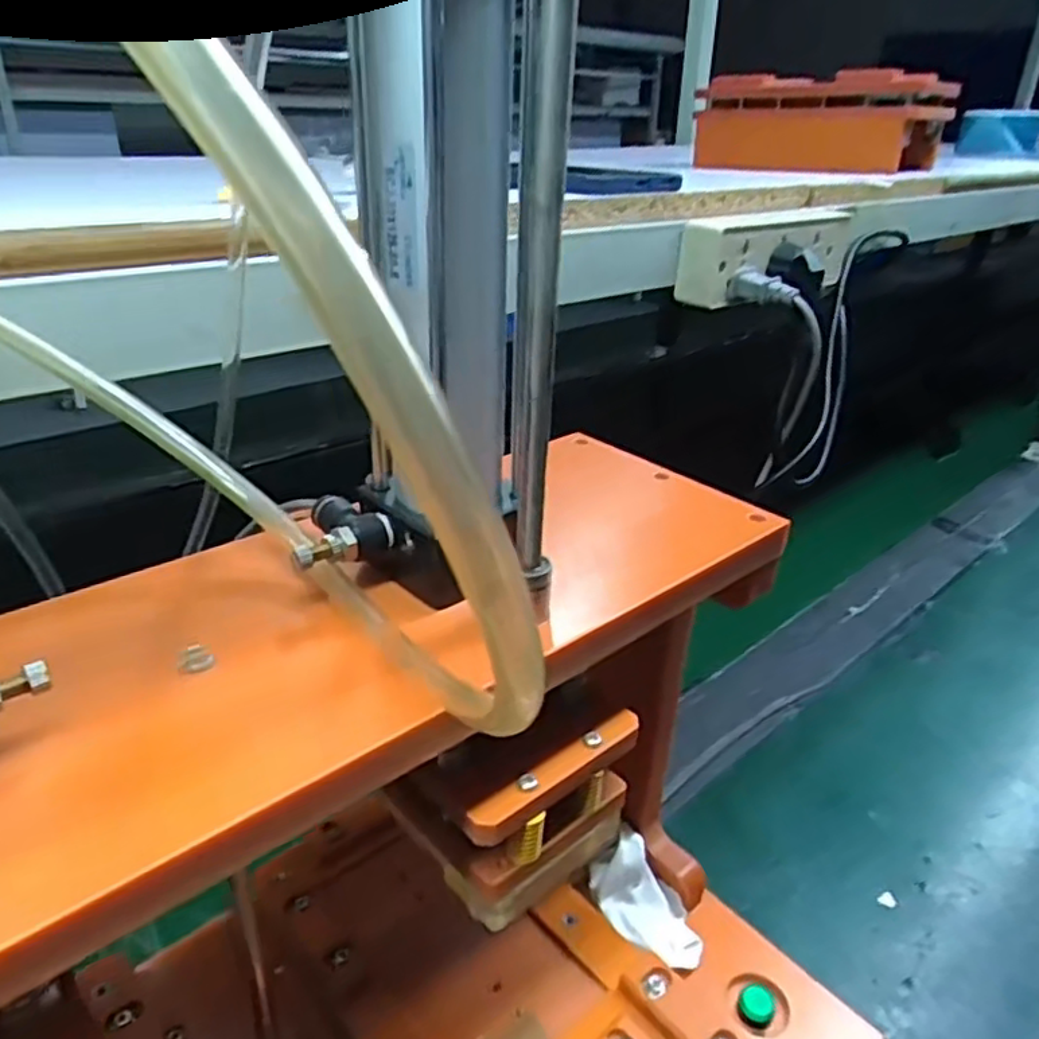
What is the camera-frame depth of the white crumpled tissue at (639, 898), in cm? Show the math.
Edges: (612, 846), (691, 971)
Physical size across the view ≈ 7.6 cm
Size in pixels = √((691 - 612)² + (971 - 846)²) = 148 px
Focal length ≈ 780 px
Depth = focal length × physical size / size in pixels = 780 × 7.6 / 148 = 40.1 cm
